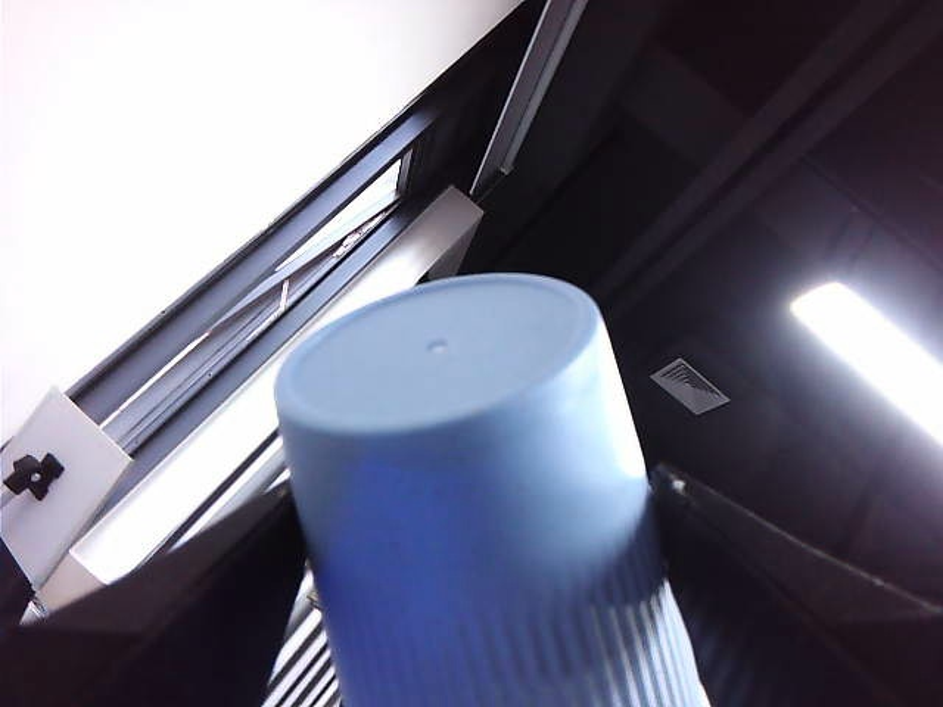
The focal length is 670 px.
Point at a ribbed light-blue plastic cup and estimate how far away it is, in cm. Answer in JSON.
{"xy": [469, 485], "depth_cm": 9.3}
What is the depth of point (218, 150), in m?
1.256
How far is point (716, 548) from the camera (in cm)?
10.2
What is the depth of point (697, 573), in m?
0.109
